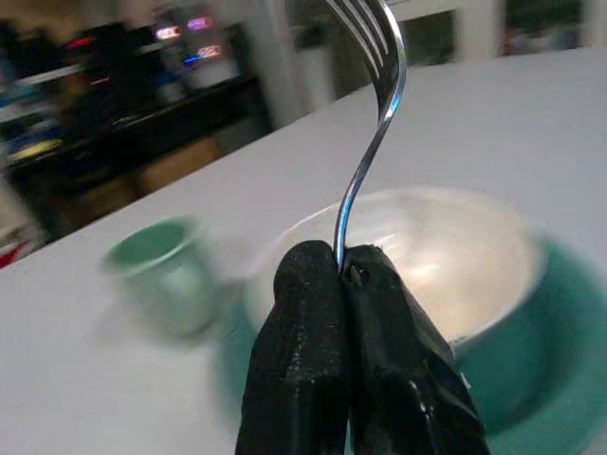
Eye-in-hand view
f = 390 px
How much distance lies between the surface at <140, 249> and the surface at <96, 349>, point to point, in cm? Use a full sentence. As the crow flies, the surface at <140, 249> to the surface at <96, 349> is 9.6 cm.
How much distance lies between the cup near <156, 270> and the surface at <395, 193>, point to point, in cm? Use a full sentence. As the crow flies, the cup near <156, 270> to the surface at <395, 193> is 18.1 cm.
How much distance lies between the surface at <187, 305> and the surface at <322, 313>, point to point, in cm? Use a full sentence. As the crow flies, the surface at <187, 305> to the surface at <322, 313> is 25.5 cm.
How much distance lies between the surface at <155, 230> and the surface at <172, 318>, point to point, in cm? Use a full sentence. As the crow flies, the surface at <155, 230> to the surface at <172, 318> is 8.2 cm.
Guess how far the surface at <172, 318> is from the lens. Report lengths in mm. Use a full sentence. The z-distance from the camera to the surface at <172, 318> is 306 mm.
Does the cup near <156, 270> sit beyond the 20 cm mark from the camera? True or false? True
